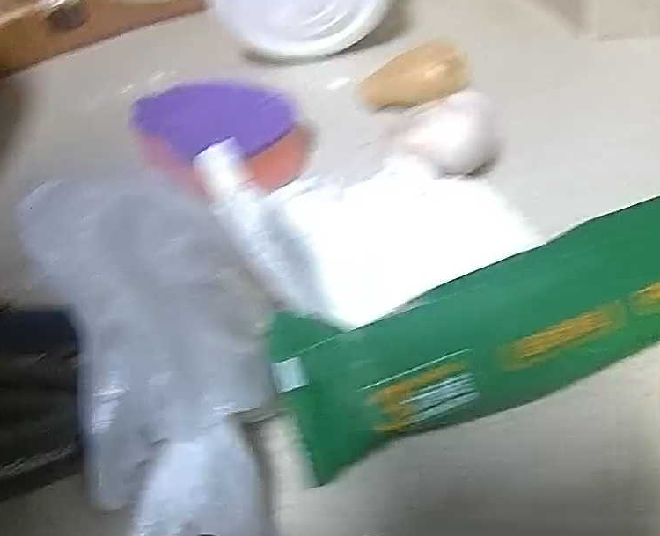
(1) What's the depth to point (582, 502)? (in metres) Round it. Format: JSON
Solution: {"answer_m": 0.16}
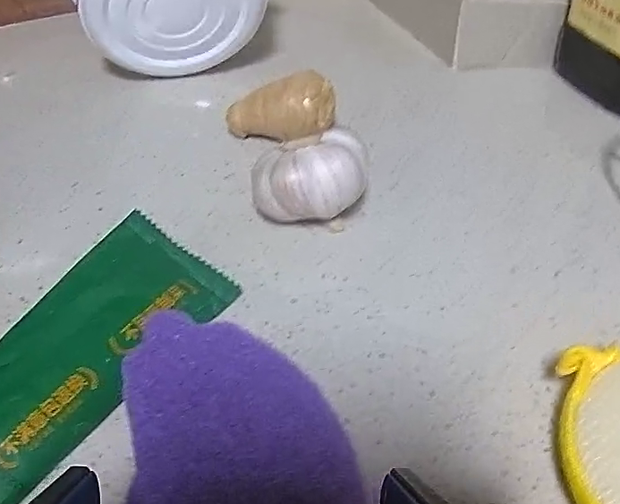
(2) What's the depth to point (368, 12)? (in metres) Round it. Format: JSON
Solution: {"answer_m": 0.53}
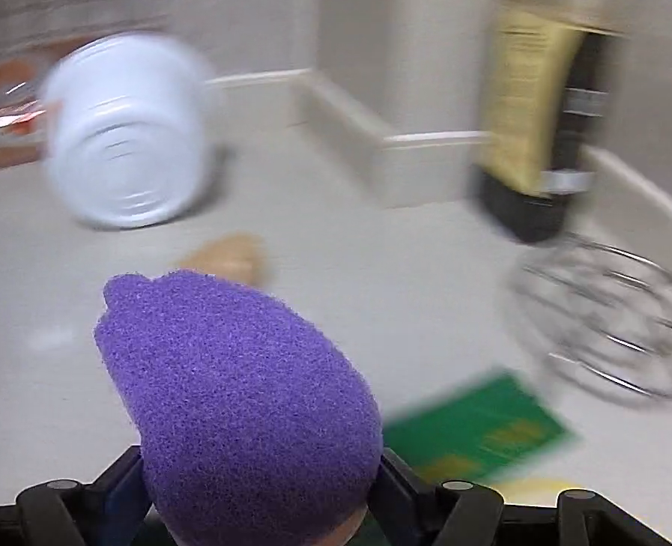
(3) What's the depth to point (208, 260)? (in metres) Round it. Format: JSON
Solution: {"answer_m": 0.36}
